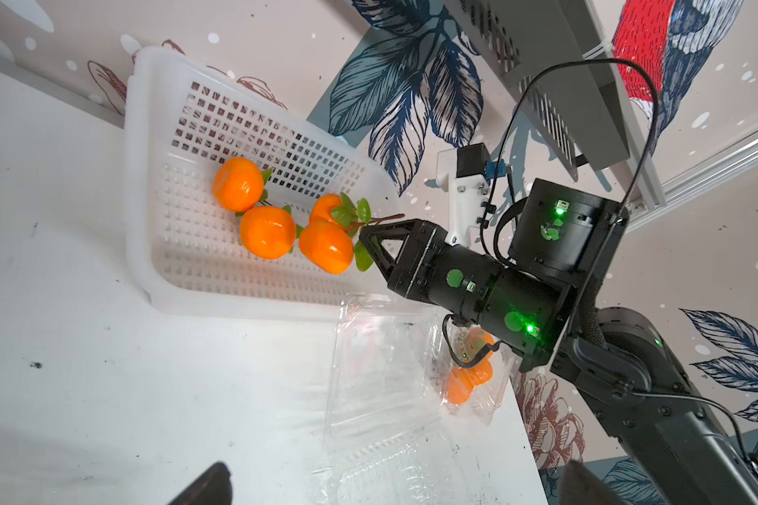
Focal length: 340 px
Is the horizontal gap from the larger orange at pixel (x=238, y=180) to the right edge bigger than half the image width?
yes
Which side of centre, right or left, is the only one the part of the container at pixel (x=195, y=121) is absent from?
right
Which vertical line of a 3x3 composition grid lies closer to the container at pixel (x=195, y=121): left or right?
left
